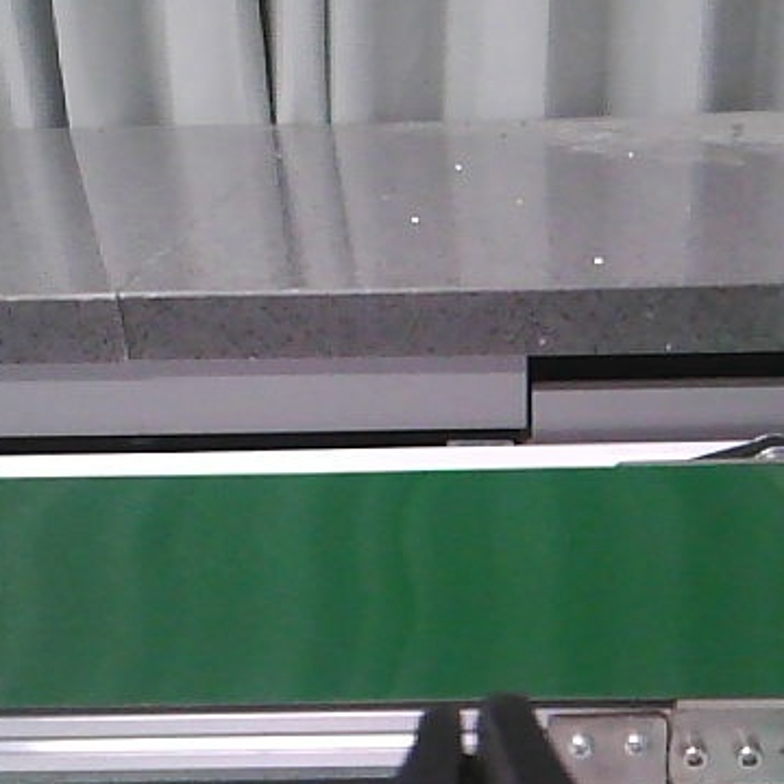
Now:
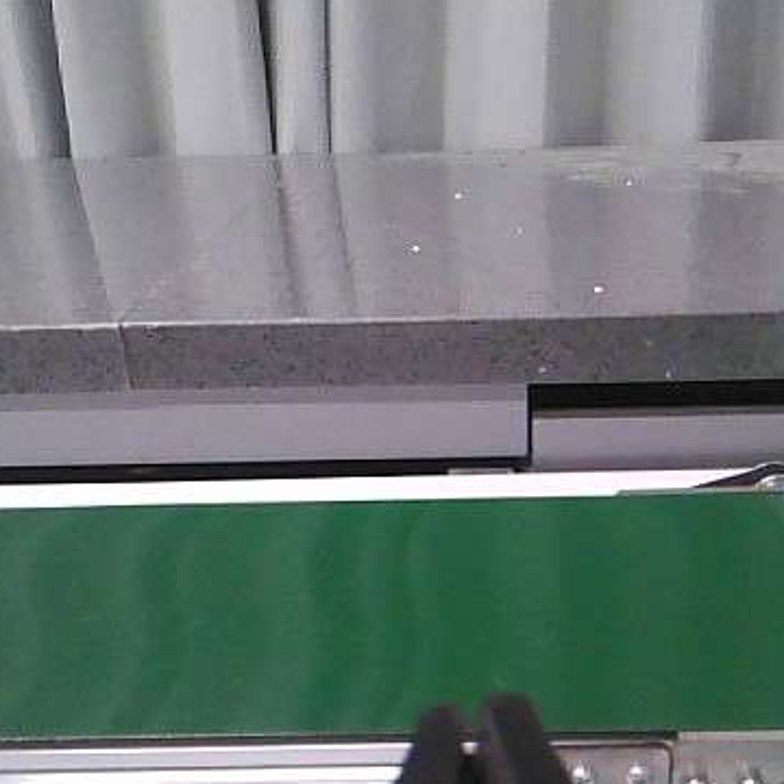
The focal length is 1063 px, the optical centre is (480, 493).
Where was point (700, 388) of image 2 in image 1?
[700, 361]
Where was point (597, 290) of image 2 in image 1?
[598, 262]
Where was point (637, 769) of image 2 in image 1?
[634, 737]
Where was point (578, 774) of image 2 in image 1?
[576, 743]
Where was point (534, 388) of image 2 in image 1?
[534, 360]
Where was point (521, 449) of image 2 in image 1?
[520, 421]
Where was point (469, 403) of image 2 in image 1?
[468, 375]
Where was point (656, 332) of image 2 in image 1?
[657, 303]
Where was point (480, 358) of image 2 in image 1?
[479, 329]
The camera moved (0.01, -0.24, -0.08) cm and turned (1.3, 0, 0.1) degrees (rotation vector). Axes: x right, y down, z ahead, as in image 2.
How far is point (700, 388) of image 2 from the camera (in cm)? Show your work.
In image 1: (700, 361)
Lens distortion: small
Corrected for the turn = (700, 361) rotated by (-1.3, 0, -0.1) degrees = (699, 385)
Parallax in y = 385 − 388 = -3 px, too small to triangulate
Depth ≈ 61.2 cm
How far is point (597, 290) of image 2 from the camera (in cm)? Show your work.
In image 1: (598, 262)
Lens distortion: small
Corrected for the turn = (598, 262) rotated by (-1.3, 0, -0.1) degrees = (597, 287)
Parallax in y = 287 − 290 = -3 px, too small to triangulate
Depth ≈ 62.0 cm
